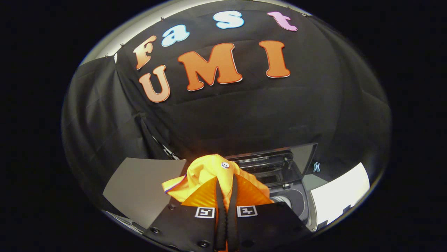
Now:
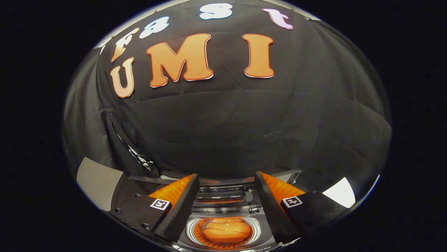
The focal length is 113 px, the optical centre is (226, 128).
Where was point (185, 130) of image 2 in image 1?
[221, 126]
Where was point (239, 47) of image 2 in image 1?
[258, 53]
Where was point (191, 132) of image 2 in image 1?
[227, 127]
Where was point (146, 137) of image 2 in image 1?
[182, 136]
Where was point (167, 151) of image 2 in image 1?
[203, 147]
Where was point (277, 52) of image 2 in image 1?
[289, 54]
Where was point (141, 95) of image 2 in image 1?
[177, 98]
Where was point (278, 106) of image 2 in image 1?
[297, 100]
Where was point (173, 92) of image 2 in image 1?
[208, 94]
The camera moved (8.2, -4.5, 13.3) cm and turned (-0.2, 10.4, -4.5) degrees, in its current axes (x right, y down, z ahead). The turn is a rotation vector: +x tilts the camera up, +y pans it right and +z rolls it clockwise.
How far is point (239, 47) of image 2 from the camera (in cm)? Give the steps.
In image 1: (258, 53)
Lens distortion: too large to triangulate
Estimated depth ~ 46.0 cm
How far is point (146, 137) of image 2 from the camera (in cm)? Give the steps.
In image 1: (182, 136)
Lens distortion: too large to triangulate
Estimated depth ~ 77.8 cm
